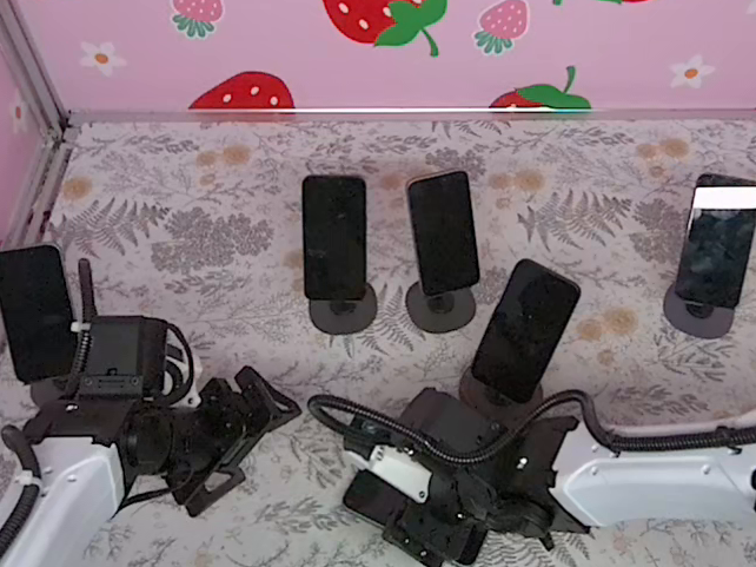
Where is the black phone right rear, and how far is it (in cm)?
(722, 218), 95.9 cm
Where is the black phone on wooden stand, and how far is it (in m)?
(517, 343), 1.016 m
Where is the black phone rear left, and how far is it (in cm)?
(336, 225), 95.2 cm
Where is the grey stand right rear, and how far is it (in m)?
(701, 321), 1.022 m
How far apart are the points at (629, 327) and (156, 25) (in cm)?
72.6
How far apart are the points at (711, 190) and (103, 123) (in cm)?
83.3
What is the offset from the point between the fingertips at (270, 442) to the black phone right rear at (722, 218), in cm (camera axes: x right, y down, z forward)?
48.6, -22.0, 10.5
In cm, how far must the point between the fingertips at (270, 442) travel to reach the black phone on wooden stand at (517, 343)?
31.8
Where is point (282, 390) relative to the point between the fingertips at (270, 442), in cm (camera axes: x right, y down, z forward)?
-0.6, -2.7, 11.1
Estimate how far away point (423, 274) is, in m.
0.959
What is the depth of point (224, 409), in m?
0.764
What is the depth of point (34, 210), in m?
1.181
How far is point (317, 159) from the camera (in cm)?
119.0
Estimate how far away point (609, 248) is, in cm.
109.8
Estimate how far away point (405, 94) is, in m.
1.246
